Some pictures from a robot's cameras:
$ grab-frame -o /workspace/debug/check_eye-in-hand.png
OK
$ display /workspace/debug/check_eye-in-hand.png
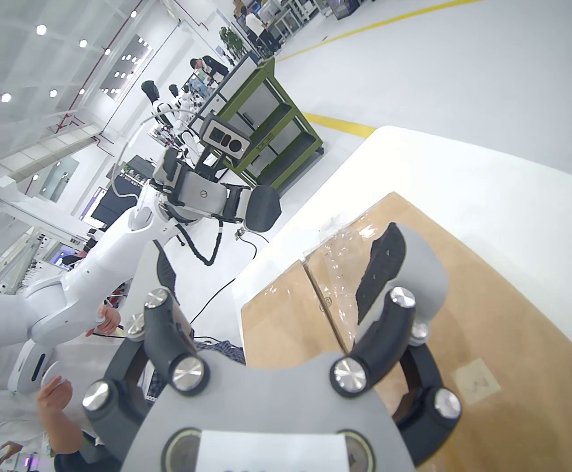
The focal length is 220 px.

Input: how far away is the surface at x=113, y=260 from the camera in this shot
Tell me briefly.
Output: Depth: 33.4 cm.
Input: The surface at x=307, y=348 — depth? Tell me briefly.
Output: About 20.1 cm.
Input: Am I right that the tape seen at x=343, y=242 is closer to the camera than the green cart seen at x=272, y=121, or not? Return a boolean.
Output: true
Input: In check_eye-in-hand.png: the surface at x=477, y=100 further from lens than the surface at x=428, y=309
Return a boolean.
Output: true
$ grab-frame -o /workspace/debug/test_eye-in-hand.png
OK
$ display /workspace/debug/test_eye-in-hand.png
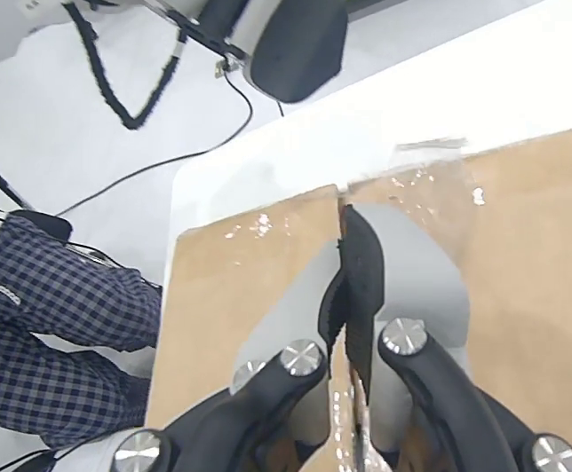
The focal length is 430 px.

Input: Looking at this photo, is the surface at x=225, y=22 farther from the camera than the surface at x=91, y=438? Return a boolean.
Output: false
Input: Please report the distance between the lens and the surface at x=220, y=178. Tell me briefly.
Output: Approximately 55.4 cm.
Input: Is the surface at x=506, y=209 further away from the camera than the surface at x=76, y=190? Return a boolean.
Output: false
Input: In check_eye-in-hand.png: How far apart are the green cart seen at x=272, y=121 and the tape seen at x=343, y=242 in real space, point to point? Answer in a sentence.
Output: They're about 146.9 cm apart.
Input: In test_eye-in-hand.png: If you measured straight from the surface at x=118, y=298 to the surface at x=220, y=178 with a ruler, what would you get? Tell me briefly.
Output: roughly 40.6 cm
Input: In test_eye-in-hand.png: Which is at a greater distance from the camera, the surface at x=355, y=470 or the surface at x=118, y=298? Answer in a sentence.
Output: The surface at x=118, y=298 lies farther out.
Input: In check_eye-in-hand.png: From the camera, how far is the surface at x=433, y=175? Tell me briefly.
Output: 35.9 cm, roughly.
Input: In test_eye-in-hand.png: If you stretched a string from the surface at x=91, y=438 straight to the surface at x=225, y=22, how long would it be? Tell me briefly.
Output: Somewhere around 82.9 cm.
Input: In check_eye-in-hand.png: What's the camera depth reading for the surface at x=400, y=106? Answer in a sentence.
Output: It's about 138.5 cm away.
